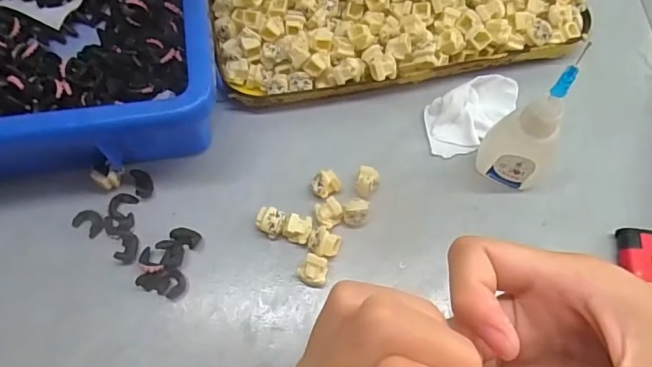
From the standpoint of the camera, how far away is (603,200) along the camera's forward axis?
0.885ft

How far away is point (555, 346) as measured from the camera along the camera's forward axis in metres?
0.176

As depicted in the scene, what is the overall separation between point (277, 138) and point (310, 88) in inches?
1.47

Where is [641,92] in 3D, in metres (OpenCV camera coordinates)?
(0.199, -0.058, 0.299)

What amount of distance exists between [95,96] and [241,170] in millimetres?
93

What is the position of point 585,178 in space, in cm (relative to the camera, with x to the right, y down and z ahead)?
(15.1, -0.3, 27.5)

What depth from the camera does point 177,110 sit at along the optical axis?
22.3 centimetres

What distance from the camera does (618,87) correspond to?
0.984 ft

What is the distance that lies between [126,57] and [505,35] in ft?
0.753

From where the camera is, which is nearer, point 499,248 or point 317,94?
point 499,248

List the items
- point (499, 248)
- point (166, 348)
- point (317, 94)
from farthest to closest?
point (317, 94), point (166, 348), point (499, 248)

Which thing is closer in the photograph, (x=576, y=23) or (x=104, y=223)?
(x=104, y=223)

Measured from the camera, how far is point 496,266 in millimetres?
167

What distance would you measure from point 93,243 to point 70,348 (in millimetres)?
54

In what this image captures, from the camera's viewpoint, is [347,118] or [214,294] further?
[347,118]

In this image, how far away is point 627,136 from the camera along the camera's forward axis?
285 mm

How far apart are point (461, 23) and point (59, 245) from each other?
26.6 cm

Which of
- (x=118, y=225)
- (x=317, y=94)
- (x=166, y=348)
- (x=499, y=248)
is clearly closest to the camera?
(x=499, y=248)

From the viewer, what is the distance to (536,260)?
0.167 metres

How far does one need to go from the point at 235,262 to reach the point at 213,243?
0.054 feet

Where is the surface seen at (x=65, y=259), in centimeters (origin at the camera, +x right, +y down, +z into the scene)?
(-14.1, 4.1, 25.6)

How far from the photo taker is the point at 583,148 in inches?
11.07

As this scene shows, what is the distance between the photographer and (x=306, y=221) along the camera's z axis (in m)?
0.255
